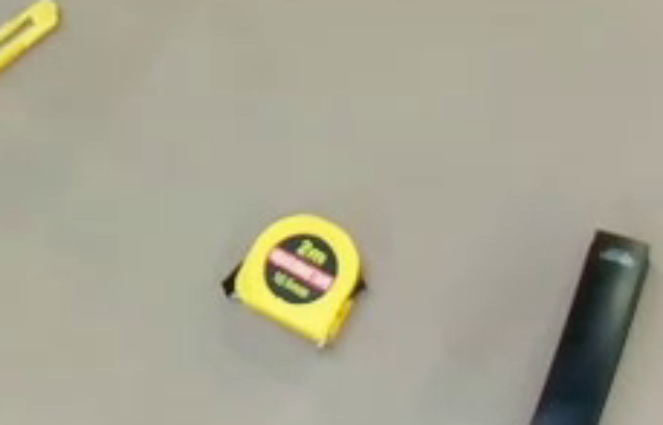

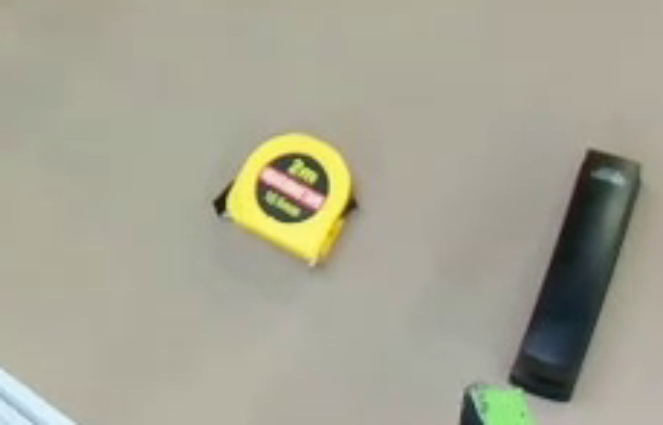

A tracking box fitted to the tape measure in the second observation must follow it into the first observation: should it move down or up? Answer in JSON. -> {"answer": "down"}
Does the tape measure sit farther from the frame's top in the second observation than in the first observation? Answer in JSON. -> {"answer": "no"}
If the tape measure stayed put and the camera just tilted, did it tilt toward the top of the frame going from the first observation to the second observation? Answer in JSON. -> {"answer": "no"}
